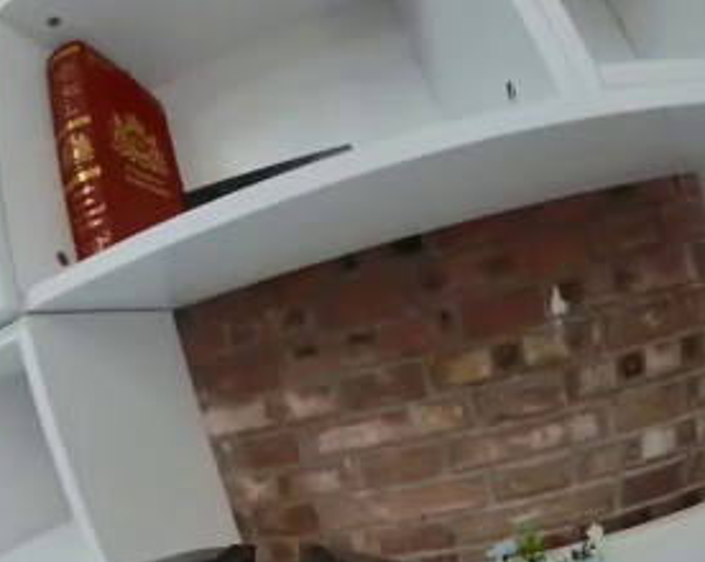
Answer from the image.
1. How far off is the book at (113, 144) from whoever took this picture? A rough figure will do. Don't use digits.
three hundred forty-six millimetres
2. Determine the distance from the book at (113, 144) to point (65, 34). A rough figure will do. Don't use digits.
one hundred fifty-seven millimetres
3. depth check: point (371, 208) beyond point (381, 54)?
no
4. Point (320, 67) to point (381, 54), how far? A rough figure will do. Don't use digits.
seventy-six millimetres
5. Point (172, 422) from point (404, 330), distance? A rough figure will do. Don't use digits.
three hundred ten millimetres
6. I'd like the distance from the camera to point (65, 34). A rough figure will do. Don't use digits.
three hundred thirty-three millimetres
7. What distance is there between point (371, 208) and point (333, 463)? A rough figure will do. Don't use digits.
three hundred seventy-four millimetres
